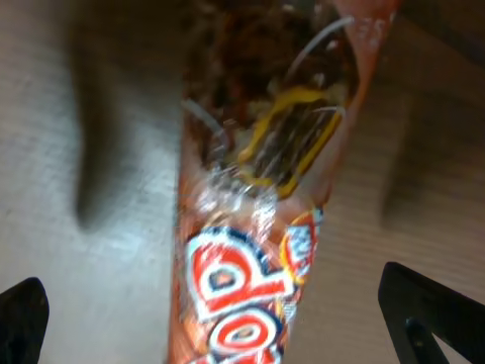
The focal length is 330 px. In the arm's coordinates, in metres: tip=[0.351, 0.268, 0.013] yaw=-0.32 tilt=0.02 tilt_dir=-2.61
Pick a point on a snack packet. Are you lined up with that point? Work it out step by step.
Snack packet: at (249, 252)
Spot straight below the gripper: (203, 301)
Offset right in the picture ≈ 0.010 m
Offset up in the picture ≈ 0.026 m
Picture right, in the arm's axes = (cos(yaw), sin(yaw)) = (cos(-0.32), sin(-0.32)) = (0.949, -0.315)
Picture up, in the arm's axes = (-sin(yaw), cos(yaw)) = (0.315, 0.949)
Move = offset right · picture right + offset up · picture up = 0.010 · (0.949, -0.315) + 0.026 · (0.315, 0.949) = (0.018, 0.022) m
Goal = tip + move = (0.351, 0.268) + (0.018, 0.022) = (0.369, 0.290) m
Distance to move = √(0.018² + 0.022²) = 0.028 m
Lined up (within 0.02 m)? 0.028 ≥ 0.02, so no
